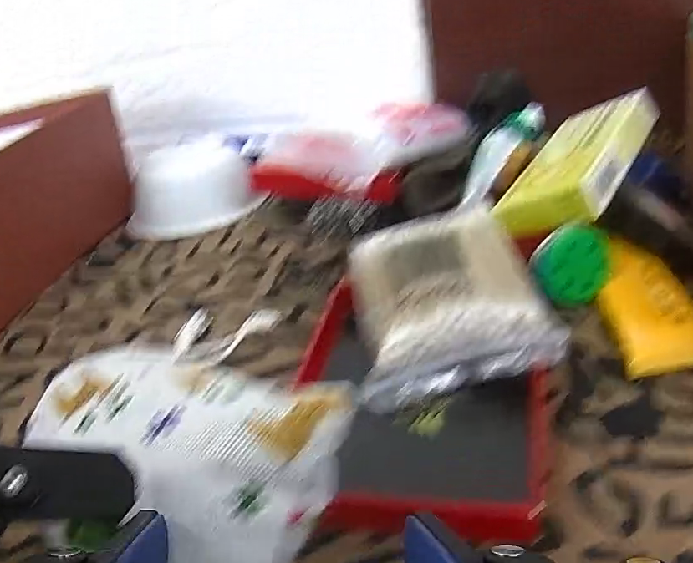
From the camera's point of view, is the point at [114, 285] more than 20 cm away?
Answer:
Yes
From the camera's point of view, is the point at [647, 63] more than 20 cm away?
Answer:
Yes
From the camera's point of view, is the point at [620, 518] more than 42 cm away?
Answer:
No
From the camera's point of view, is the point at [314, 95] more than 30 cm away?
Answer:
Yes
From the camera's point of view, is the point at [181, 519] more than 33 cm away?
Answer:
No
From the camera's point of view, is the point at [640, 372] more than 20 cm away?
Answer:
Yes
